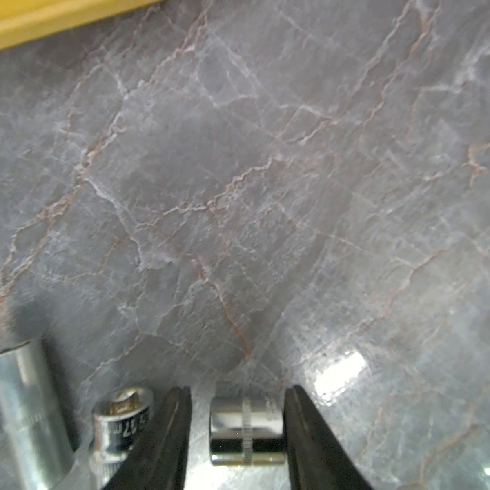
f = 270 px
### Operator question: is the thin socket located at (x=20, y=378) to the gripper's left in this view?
Yep

